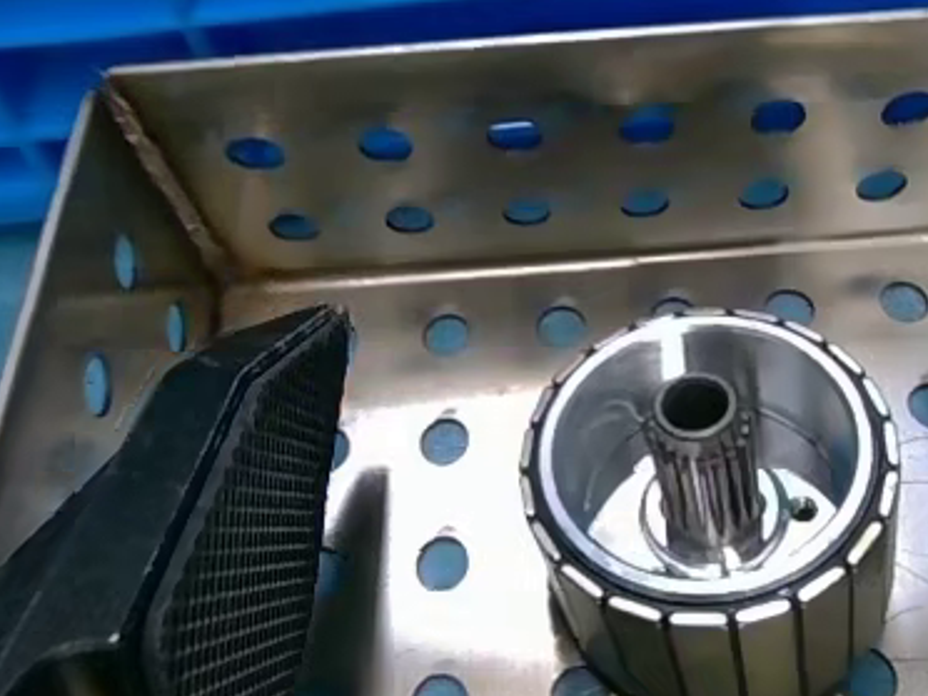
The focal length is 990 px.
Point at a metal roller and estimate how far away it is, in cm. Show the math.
Pixel: (712, 457)
Opposite edges: (527, 516), (894, 516)
Apparent size = 894 − 527 = 367 px
Real size ≈ 3.2 cm
Distance = focal length × real size / apparent size = 990 × 3.2 / 367 = 8.6 cm
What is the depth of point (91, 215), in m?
0.101
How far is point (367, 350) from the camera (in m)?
0.127
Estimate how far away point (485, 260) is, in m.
0.132
